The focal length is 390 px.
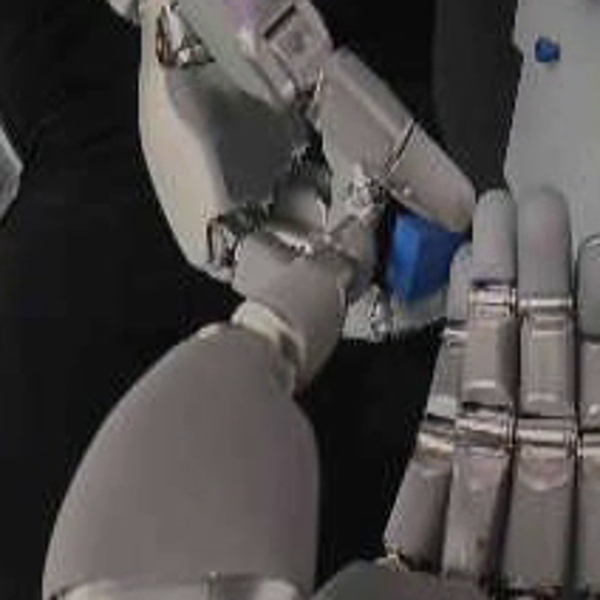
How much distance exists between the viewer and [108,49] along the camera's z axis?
1398 mm

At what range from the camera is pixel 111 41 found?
1371 millimetres

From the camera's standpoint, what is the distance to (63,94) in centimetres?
153.9

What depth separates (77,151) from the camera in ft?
5.214

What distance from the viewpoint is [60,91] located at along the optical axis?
151.9cm

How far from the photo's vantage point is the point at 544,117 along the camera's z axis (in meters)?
0.245

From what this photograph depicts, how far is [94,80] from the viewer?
1511mm

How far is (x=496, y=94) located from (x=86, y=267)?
3.812ft

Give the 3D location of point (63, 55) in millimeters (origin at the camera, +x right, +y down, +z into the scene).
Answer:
(-1003, -816, 1375)

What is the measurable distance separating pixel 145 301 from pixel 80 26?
101.9cm

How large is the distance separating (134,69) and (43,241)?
2.211ft

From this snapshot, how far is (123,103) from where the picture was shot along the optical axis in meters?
1.561

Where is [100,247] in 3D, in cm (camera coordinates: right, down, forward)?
(-63.4, -14.0, 116.4)

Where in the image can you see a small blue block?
[420, 258]

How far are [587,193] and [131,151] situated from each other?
1.547 meters

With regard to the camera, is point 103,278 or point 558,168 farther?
point 103,278
